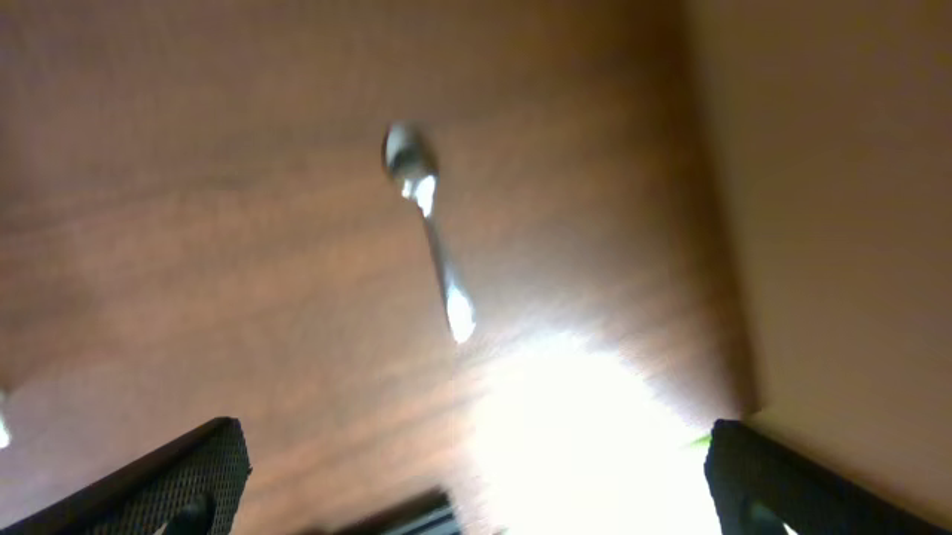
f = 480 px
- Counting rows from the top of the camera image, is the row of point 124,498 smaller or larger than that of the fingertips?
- larger
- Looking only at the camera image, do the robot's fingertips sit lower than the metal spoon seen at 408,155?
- yes
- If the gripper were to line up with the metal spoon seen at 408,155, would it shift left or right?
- left
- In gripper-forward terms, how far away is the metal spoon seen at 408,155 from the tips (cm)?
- 33.7 centimetres
